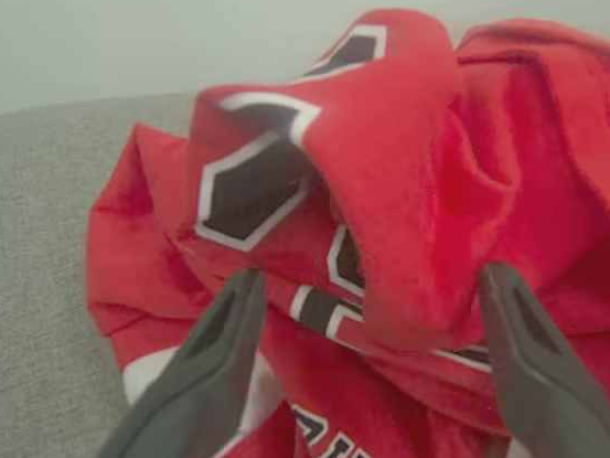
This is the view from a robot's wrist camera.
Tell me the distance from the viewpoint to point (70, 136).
Approximately 25.9 centimetres
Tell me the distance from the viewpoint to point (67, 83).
Approximately 46.7 centimetres
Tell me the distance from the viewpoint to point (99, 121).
Approximately 26.8 centimetres
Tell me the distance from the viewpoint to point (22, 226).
Approximately 21.7 centimetres
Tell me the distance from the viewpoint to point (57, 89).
Approximately 46.8 centimetres
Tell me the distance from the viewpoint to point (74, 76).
Approximately 46.5 centimetres
